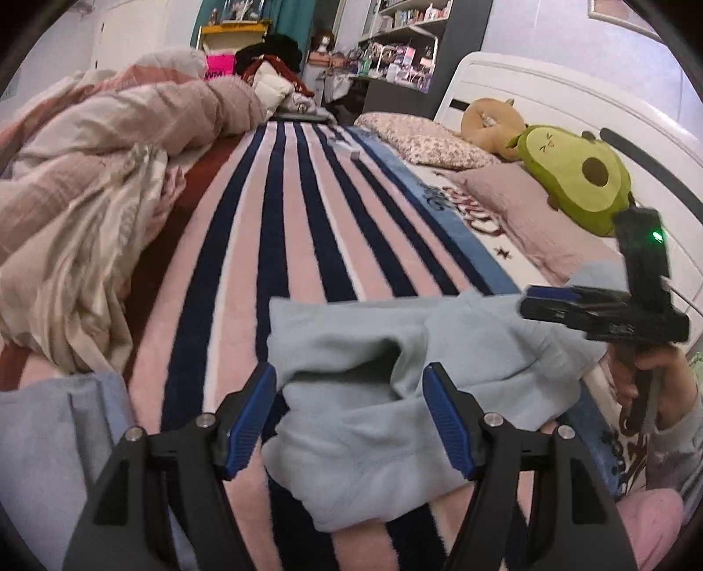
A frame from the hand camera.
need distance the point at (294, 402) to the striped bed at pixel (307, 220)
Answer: around 11.0 inches
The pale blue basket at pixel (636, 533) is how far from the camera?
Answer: No pale blue basket in view, so I can't say.
